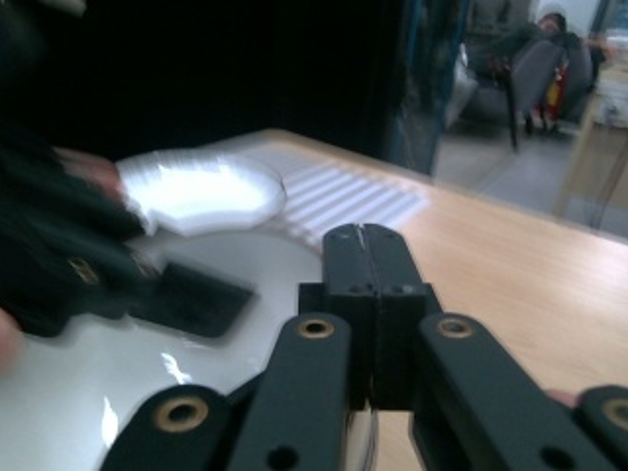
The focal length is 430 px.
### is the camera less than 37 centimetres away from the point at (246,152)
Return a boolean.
False

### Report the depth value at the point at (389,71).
Approximately 142.4 centimetres.

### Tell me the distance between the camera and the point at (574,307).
35.7 centimetres, roughly.

